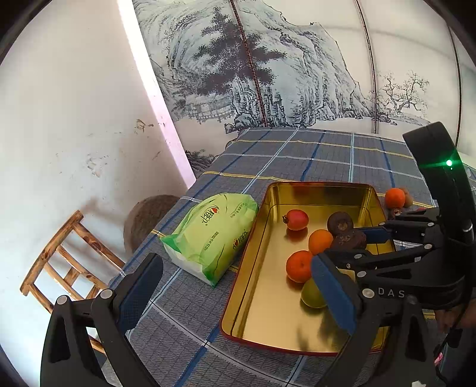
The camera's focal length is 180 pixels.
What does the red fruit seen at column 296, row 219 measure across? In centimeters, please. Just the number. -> 3.4
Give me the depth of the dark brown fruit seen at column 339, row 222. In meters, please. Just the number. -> 0.224
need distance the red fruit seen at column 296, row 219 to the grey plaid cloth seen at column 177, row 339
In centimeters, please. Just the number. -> 22.9
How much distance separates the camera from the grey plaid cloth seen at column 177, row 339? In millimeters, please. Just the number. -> 172
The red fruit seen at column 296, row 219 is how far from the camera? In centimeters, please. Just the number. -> 25.2
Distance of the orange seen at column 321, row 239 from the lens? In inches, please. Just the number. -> 8.2
